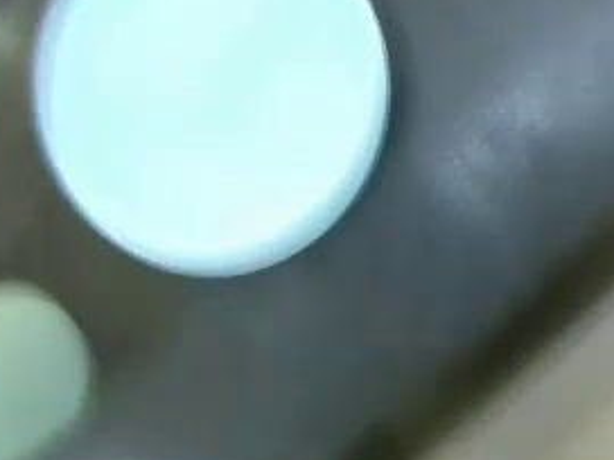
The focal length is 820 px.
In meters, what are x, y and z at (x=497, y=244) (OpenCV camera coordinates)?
(0.066, 0.005, 0.281)

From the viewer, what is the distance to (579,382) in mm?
282

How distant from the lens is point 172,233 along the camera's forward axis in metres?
0.26

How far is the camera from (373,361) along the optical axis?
0.30 meters

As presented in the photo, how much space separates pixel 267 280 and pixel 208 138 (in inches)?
2.96

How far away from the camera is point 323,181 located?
239 mm

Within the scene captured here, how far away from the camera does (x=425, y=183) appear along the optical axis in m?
0.28

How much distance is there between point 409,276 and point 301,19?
0.10m

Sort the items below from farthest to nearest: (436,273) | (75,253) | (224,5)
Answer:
1. (75,253)
2. (436,273)
3. (224,5)

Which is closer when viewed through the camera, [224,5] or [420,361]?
[224,5]

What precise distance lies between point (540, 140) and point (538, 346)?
0.07 m

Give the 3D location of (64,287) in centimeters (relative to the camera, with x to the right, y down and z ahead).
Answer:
(-10.2, 2.3, 33.3)

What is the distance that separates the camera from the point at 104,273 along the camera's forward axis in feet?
1.07

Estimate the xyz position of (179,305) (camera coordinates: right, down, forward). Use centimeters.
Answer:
(-5.0, 2.9, 31.8)

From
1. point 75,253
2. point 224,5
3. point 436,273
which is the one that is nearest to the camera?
point 224,5

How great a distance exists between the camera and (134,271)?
32.2cm

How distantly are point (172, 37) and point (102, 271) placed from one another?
11.5 cm

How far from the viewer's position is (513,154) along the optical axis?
275mm

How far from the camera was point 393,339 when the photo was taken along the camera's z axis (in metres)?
0.30

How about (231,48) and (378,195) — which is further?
(378,195)

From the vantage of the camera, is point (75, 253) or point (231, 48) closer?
point (231, 48)

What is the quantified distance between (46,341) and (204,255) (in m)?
0.09

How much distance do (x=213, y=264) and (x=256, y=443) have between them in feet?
0.32
